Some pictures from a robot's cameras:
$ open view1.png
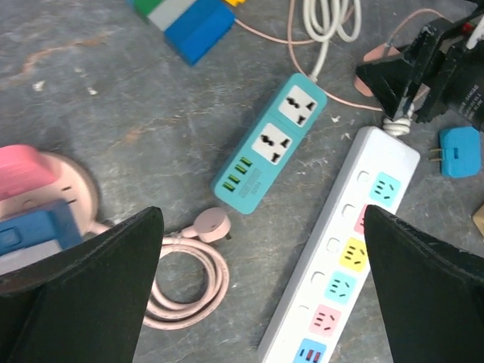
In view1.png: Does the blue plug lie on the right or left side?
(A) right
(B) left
A
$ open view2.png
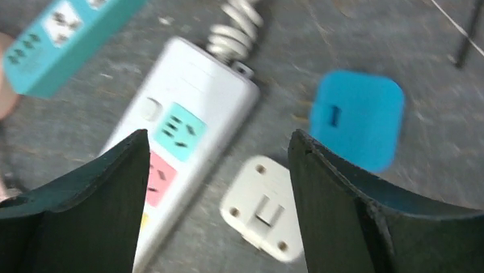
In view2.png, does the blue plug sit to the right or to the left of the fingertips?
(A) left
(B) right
B
